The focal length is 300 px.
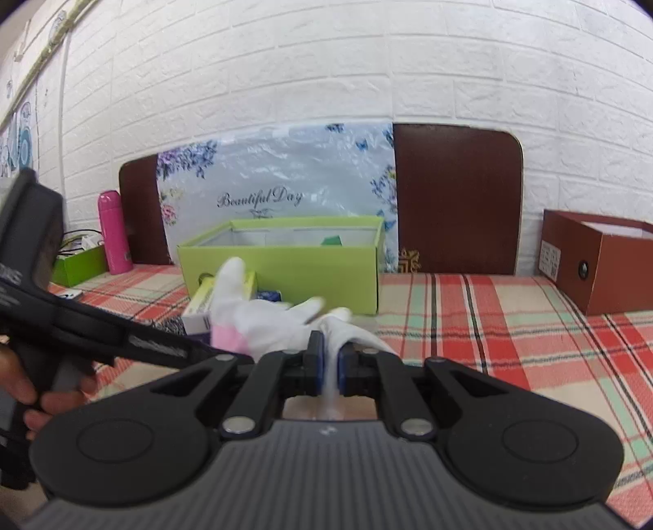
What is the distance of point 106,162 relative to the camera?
0.614m

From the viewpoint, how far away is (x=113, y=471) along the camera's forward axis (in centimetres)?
3.4

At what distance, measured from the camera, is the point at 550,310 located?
31.1 centimetres

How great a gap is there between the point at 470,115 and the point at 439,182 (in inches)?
5.11

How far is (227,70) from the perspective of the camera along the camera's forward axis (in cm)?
47.3

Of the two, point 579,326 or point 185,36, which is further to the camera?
point 185,36

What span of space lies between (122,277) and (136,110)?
1.291 feet

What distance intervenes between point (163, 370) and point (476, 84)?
590 mm

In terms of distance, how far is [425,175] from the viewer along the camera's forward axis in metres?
0.437

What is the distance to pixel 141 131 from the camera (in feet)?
1.840

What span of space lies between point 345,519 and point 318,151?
48.5cm

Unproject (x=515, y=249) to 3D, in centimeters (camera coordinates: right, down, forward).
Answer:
(30.7, -2.5, 42.8)

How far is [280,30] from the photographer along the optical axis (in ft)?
1.394

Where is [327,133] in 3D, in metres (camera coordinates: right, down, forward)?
(0.001, -0.209, 0.453)

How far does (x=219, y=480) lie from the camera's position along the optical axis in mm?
40

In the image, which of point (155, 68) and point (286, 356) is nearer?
point (286, 356)

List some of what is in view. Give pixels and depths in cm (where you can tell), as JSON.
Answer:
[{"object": "floral sheet", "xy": [278, 191], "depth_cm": 50.3}, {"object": "tablecloth", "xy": [509, 326], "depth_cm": 30.1}, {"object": "green box", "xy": [302, 269], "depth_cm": 35.4}, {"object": "brown box", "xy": [604, 265]}, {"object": "wall", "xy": [326, 61], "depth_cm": 43.1}]

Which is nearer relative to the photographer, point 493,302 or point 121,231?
point 493,302
